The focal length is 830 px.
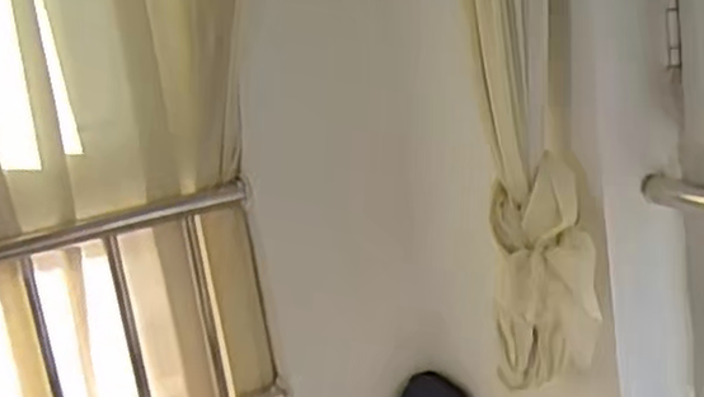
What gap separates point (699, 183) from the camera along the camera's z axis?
3.327 ft

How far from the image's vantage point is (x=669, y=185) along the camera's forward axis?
102.0 cm

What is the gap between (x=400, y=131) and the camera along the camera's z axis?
1352mm

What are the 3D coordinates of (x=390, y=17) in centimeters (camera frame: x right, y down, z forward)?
(6.2, -28.8, 130.3)

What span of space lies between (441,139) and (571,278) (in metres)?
0.47

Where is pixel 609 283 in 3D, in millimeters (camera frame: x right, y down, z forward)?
(321, 106, 1013)

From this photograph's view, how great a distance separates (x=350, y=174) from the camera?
4.462 feet

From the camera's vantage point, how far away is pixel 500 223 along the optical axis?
1.02 m

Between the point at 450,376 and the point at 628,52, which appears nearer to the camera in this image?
the point at 628,52

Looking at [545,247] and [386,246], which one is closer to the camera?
[545,247]

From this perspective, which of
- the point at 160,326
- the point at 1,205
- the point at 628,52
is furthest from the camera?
the point at 160,326

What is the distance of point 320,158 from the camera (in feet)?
4.40

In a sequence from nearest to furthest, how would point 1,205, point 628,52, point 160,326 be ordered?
point 628,52
point 1,205
point 160,326

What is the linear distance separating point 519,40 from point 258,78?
1.521ft

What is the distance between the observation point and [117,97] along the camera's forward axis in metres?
1.20

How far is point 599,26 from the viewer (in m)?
0.96

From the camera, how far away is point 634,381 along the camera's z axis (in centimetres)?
107.3

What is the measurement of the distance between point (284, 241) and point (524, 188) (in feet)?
1.59

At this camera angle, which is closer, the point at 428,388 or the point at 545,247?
the point at 545,247

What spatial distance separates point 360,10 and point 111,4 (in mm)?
370

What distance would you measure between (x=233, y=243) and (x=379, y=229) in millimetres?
242

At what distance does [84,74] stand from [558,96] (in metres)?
0.65

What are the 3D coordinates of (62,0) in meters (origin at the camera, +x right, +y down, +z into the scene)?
(-0.389, -0.267, 1.137)
